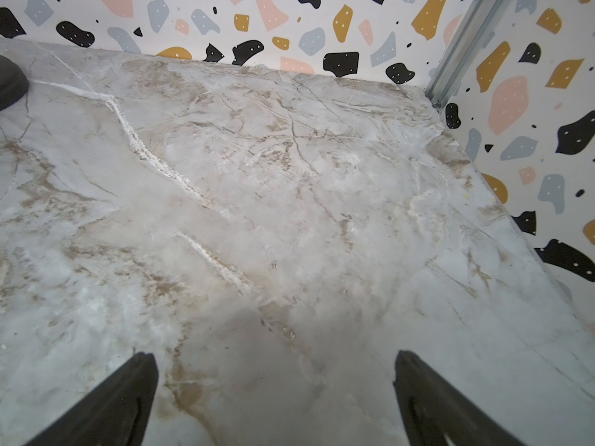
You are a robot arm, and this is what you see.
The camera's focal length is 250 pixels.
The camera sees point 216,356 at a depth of 14.2 cm.
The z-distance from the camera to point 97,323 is 13.8 cm.
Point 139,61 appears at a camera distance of 31.8 cm.
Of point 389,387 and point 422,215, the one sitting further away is point 422,215.
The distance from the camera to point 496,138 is 35.5 cm.
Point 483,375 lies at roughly 16.8 cm from the camera.
